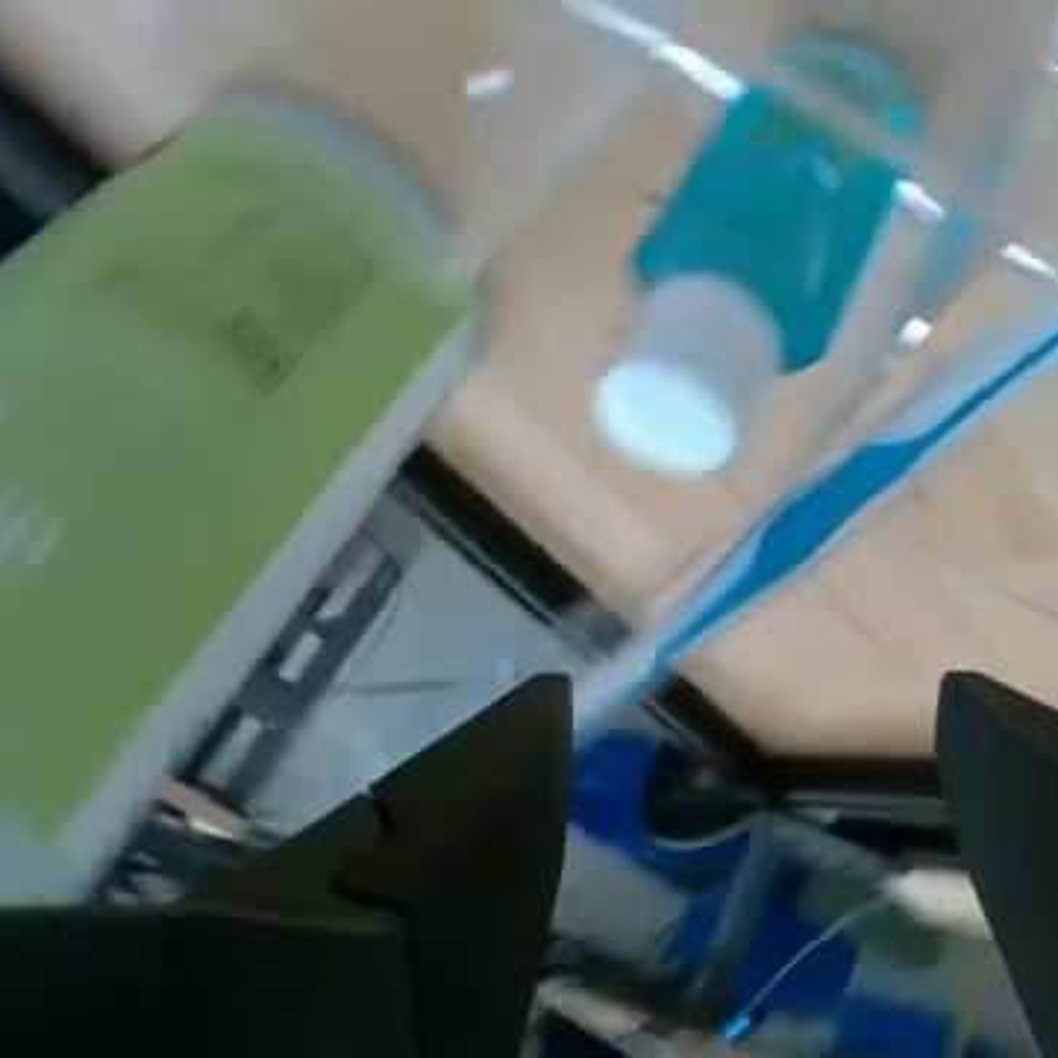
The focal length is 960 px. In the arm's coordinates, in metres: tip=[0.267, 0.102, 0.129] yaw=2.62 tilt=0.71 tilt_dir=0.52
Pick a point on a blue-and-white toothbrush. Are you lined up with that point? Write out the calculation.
Blue-and-white toothbrush: at (1024, 357)
Spot straight below the gripper: (995, 105)
Error right in the picture ≈ 0.022 m
Error up in the picture ≈ -0.062 m
Picture right, in the arm's axes = (cos(yaw), sin(yaw)) = (cos(2.62), sin(2.62)) = (-0.867, 0.498)
Picture up, in the arm's axes = (-sin(yaw), cos(yaw)) = (-0.498, -0.867)
Move = error right × picture right + error up × picture up = 0.022 × (-0.867, 0.498) + (-0.062) × (-0.498, -0.867) = (0.012, 0.065) m
Target = tip + move = (0.267, 0.102) + (0.012, 0.065) = (0.279, 0.167) m
Length of the move = √(0.012² + 0.065²) = 0.066 m
Lined up (within 0.02 m)? 0.066 ≥ 0.02, so no
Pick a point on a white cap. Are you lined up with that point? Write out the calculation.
White cap: at (677, 392)
Spot straight below the gripper: (995, 105)
Error right in the picture ≈ -0.028 m
Error up in the picture ≈ -0.001 m
Picture right, in the arm's axes = (cos(yaw), sin(yaw)) = (cos(2.62), sin(2.62)) = (-0.867, 0.498)
Picture up, in the arm's axes = (-sin(yaw), cos(yaw)) = (-0.498, -0.867)
Move = error right × picture right + error up × picture up = -0.028 × (-0.867, 0.498) + (-0.001) × (-0.498, -0.867) = (0.025, -0.013) m
Target = tip + move = (0.267, 0.102) + (0.025, -0.013) = (0.292, 0.089) m
Length of the move = √(0.025² + (-0.013)²) = 0.028 m
Lined up (within 0.02 m)? 0.028 ≥ 0.02, so no
